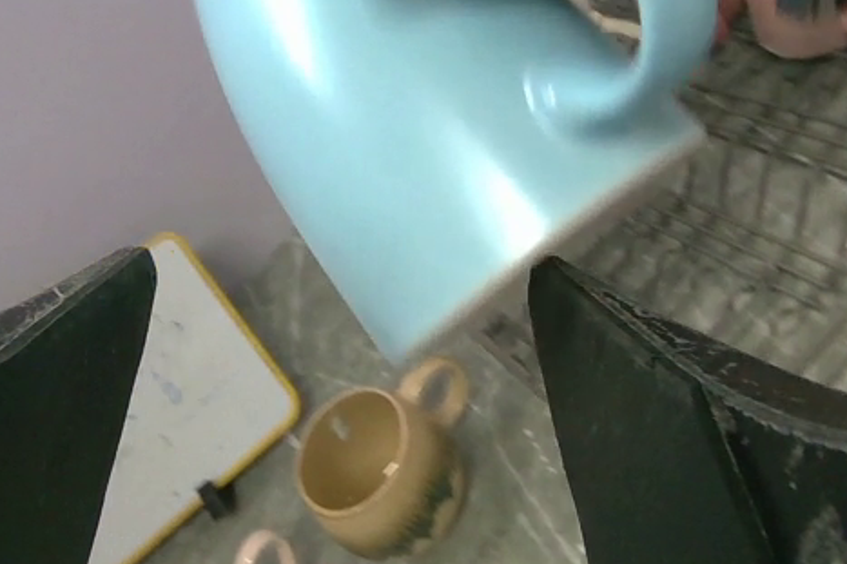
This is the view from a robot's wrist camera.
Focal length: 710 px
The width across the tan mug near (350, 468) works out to 11 centimeters.
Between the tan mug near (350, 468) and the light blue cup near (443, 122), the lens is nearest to the light blue cup.
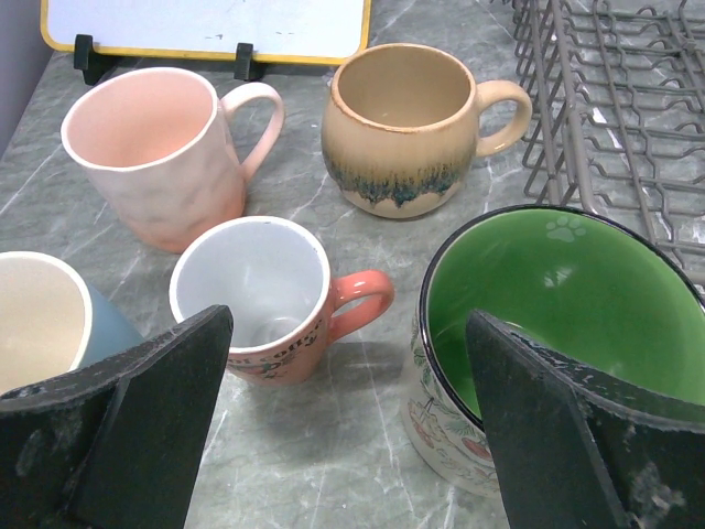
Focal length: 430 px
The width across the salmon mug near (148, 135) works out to 11 centimeters.
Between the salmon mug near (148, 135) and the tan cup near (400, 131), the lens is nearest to the tan cup.
